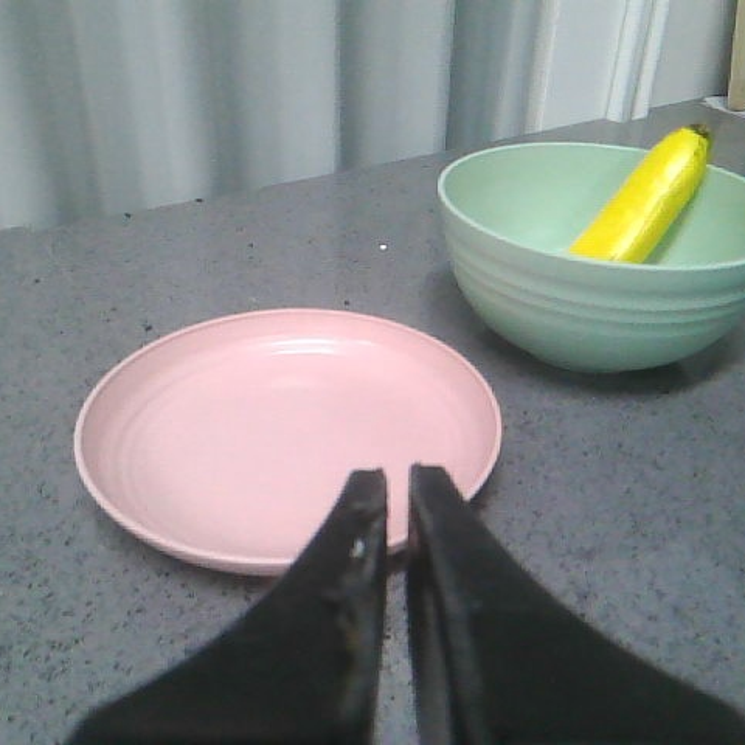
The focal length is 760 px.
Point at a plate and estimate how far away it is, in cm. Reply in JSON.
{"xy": [221, 441], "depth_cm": 37.5}
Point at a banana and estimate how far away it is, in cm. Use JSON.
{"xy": [660, 187], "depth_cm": 46.8}
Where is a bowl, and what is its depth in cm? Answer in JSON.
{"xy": [517, 202], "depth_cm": 51.6}
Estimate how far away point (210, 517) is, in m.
0.33
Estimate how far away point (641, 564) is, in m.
0.33
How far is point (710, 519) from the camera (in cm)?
35.1
